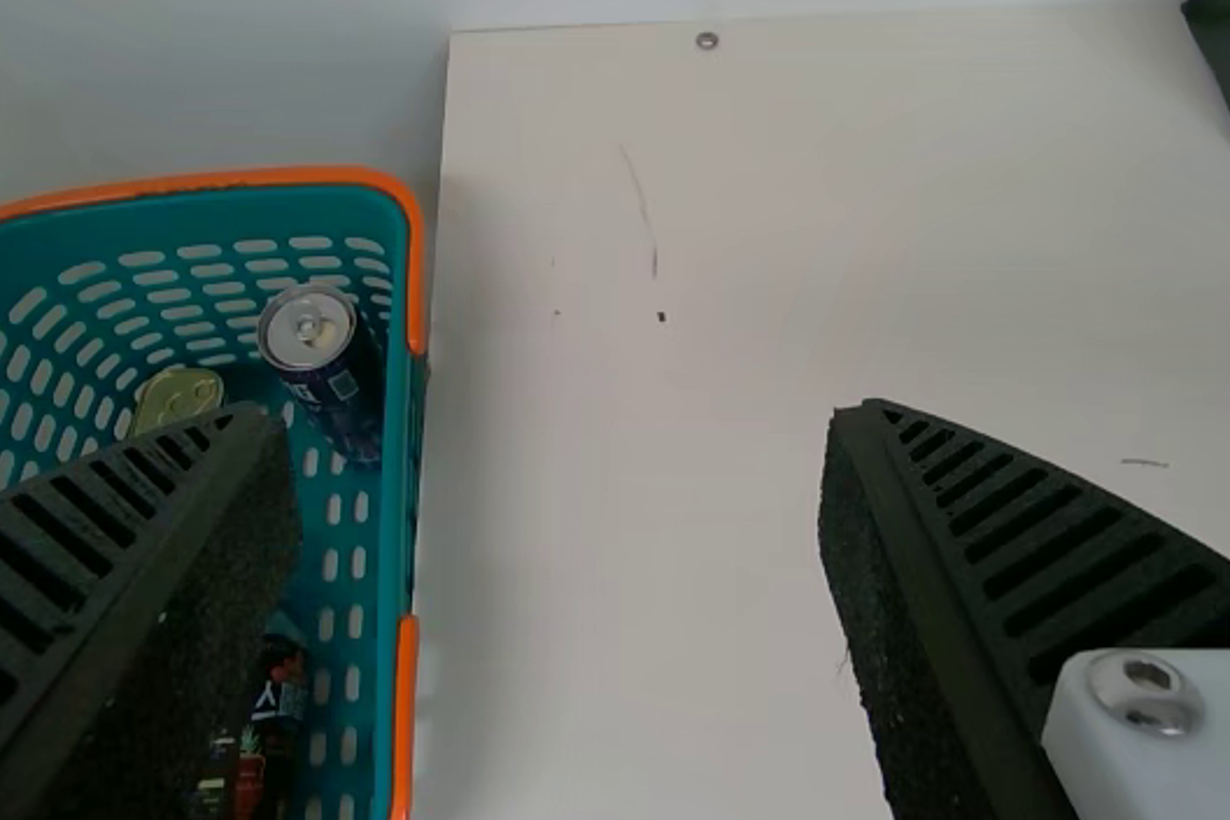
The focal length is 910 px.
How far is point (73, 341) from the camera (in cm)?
55.0
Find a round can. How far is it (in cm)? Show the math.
Location: (322, 348)
Endpoints: (299, 400), (375, 343)
Span in pixels = sqrt((375 - 299)^2 + (400 - 343)^2) = 95 px
True span: about 5.2 cm
Depth = focal length * true span / span in pixels = 910 * 5.2 / 95 = 49.8 cm
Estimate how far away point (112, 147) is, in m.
0.680
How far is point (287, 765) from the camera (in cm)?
50.3
